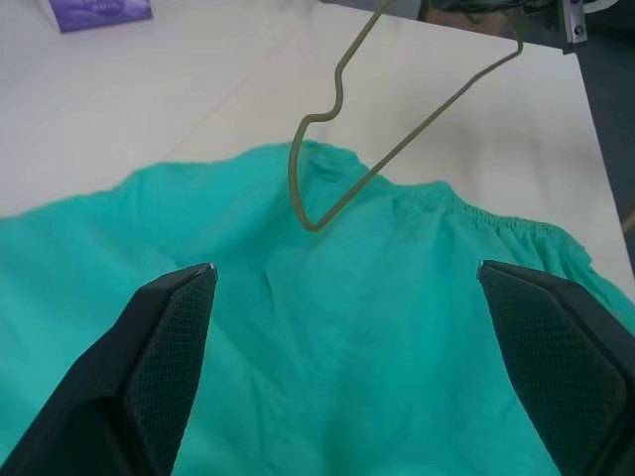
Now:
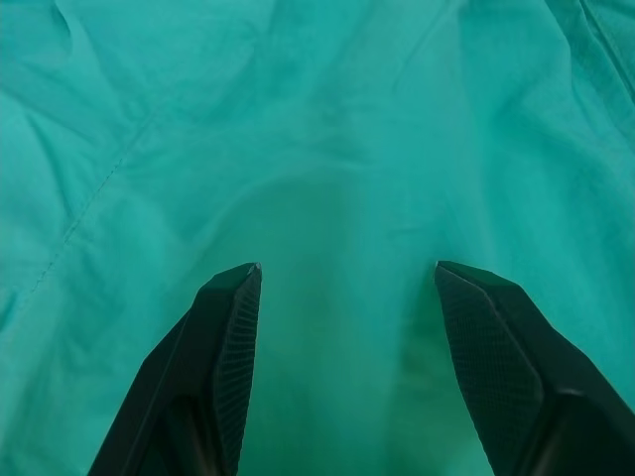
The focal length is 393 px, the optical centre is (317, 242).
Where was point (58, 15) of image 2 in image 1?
[267, 283]
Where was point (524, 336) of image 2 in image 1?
on the gripper
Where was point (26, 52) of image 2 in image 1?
[247, 311]
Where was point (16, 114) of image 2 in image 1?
[239, 363]
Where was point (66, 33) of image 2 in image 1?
[273, 300]
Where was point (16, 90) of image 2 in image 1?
[240, 343]
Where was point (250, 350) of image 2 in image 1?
on the gripper
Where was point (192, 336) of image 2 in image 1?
on the gripper
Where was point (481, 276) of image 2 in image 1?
on the gripper
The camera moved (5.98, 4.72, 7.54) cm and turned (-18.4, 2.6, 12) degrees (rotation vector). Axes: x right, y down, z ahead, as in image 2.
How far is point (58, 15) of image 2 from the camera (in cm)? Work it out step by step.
Same point in image 1: (267, 283)
Lens distortion: too large to triangulate
Depth by eye ≈ 15.1 cm
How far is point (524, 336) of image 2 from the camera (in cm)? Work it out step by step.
Same point in image 1: it moves with the camera, so can't triangulate
Depth by eye ≈ 6.5 cm
